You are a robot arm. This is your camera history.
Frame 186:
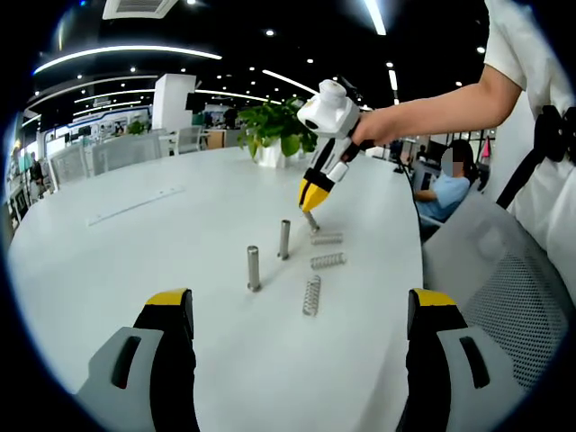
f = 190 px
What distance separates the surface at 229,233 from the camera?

Somewhere near 0.302 m.

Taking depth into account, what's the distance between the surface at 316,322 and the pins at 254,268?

Roughly 0.087 m.

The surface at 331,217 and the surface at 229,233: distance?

I'd say 0.214 m.

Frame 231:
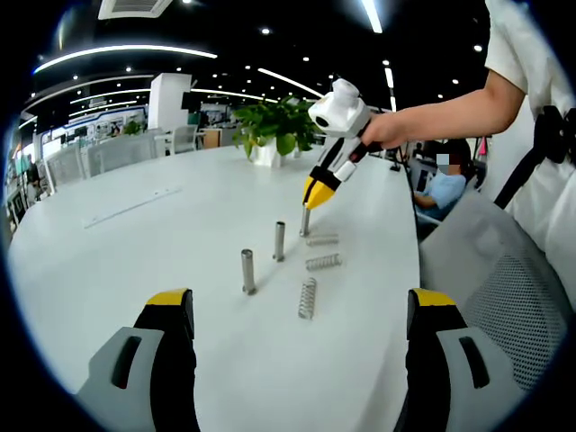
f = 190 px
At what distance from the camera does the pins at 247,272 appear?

Maybe 0.185 m.

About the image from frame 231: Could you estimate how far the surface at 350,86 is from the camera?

About 0.212 m.

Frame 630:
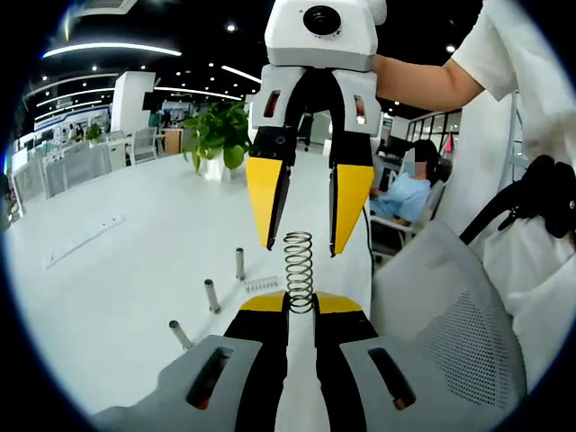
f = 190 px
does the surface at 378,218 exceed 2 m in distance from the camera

No

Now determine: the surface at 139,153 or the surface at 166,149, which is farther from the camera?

Probably the surface at 166,149.

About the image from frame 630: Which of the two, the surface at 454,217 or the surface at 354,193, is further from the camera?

The surface at 454,217 is the more distant one.

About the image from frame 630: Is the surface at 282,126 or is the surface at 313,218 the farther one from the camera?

The surface at 313,218, I'd say.

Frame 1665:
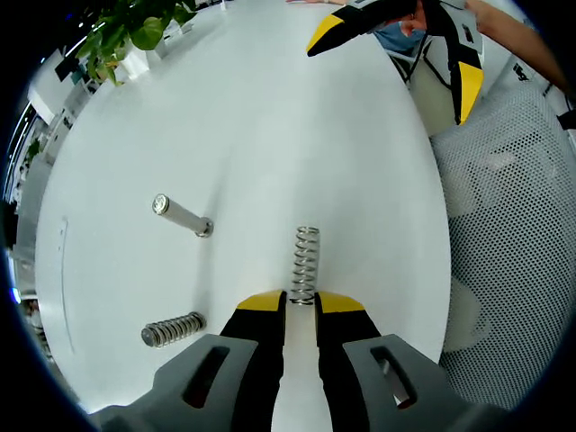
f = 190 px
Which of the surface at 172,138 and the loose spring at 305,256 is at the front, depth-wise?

That's the loose spring at 305,256.

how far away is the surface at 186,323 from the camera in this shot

It's about 0.095 m away.

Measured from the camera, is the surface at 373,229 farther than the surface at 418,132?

No

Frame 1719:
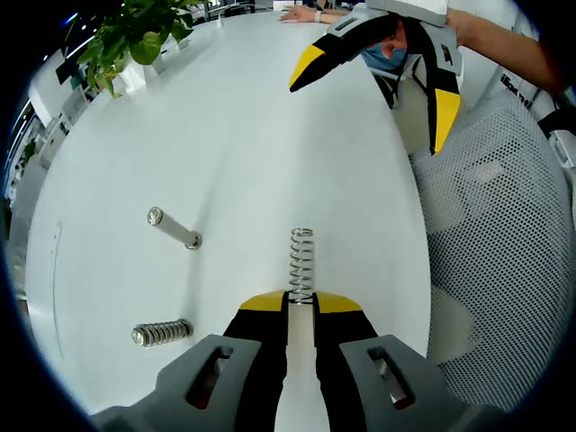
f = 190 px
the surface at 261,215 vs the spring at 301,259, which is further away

I'd go with the surface at 261,215.

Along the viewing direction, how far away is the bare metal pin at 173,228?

Maybe 0.107 m.

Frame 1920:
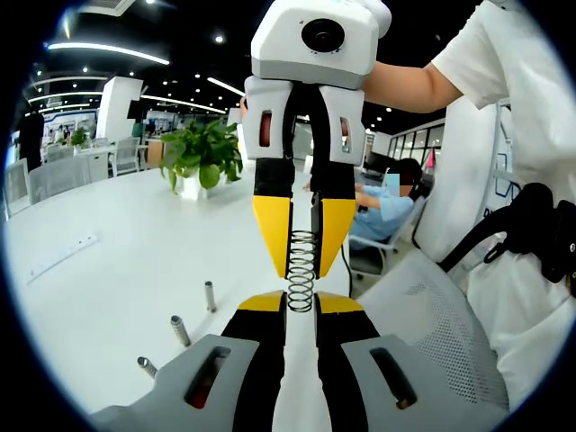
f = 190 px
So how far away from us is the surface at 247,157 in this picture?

Maybe 0.100 m.

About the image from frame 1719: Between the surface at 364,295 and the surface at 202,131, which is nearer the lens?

The surface at 364,295 is in front.

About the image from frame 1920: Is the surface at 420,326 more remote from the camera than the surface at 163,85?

No

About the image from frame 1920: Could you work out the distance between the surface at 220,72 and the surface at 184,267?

Roughly 5.472 m in a straight line.

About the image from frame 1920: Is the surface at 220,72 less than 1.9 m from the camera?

No

